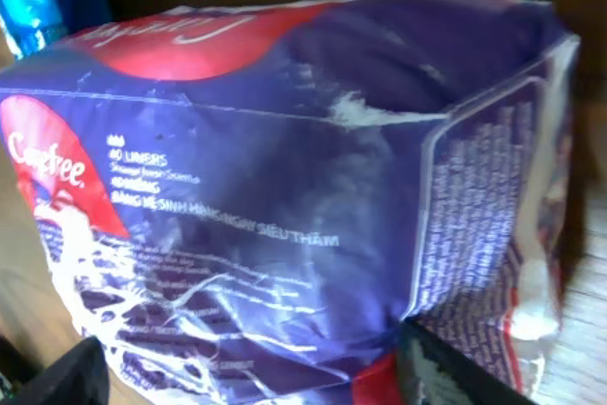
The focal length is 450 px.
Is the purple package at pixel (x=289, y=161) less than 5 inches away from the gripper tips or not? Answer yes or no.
yes
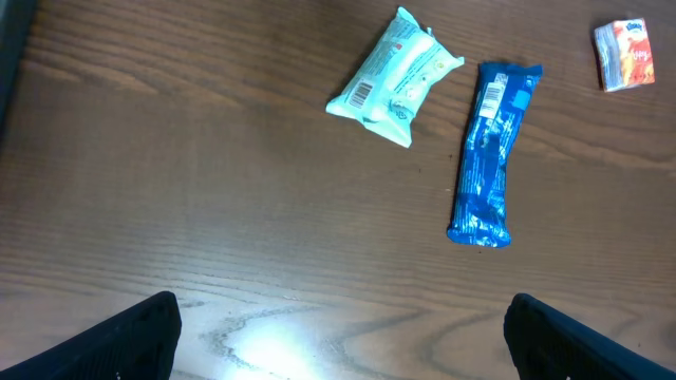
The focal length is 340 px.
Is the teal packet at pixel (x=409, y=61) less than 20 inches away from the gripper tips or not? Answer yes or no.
yes
